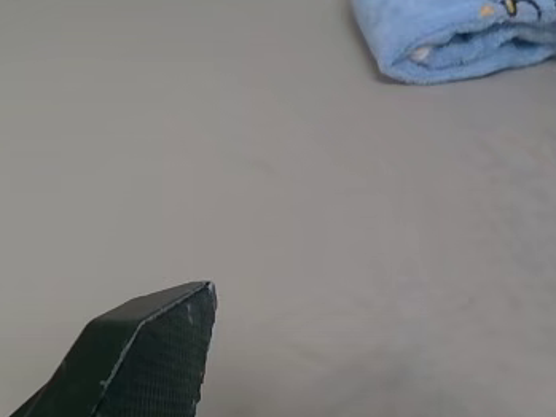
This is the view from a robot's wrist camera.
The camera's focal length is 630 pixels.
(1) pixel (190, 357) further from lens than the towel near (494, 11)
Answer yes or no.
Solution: No
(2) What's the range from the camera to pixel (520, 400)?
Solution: 0.186 metres
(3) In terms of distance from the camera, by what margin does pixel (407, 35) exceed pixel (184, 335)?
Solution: 0.236 metres
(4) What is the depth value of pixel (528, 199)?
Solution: 0.261 metres
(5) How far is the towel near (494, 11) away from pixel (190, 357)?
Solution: 0.284 metres
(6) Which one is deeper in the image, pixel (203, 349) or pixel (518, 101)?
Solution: Pixel (518, 101)
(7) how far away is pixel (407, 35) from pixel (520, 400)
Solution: 0.208 metres
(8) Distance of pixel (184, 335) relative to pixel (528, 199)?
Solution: 0.208 metres
